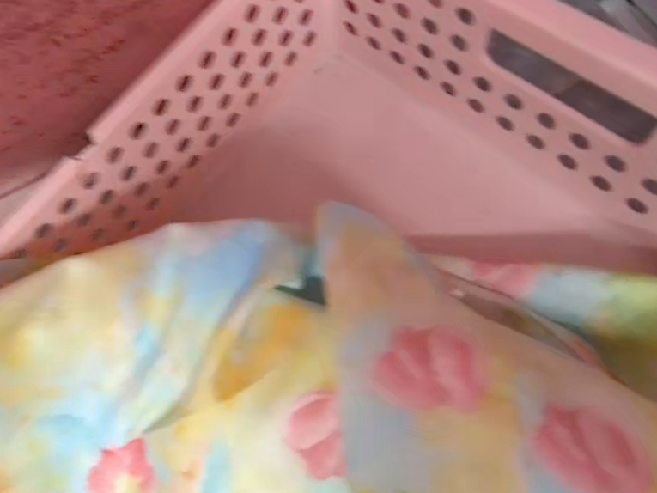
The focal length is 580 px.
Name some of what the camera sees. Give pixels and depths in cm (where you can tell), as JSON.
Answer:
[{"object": "pastel flowered skirt", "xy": [188, 416], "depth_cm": 21.6}, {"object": "pink basket", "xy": [544, 76]}]

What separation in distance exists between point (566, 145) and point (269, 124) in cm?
13.9

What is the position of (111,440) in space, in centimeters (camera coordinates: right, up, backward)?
(-9.1, -7.5, -22.9)

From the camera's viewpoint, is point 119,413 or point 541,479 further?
point 119,413

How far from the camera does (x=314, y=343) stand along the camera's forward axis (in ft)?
0.728

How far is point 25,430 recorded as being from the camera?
21.6 centimetres

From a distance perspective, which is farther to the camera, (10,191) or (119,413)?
(10,191)

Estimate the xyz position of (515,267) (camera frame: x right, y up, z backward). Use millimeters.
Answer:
(71, -7, -256)

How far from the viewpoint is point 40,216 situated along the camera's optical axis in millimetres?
225

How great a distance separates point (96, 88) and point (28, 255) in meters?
0.112

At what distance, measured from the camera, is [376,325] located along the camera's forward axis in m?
0.199

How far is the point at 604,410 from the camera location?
0.655ft

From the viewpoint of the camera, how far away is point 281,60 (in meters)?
0.297

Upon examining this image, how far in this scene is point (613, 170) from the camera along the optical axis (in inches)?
10.28

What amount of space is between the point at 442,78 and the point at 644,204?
9.5cm

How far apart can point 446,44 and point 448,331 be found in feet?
0.431

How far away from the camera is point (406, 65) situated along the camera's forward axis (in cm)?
30.0
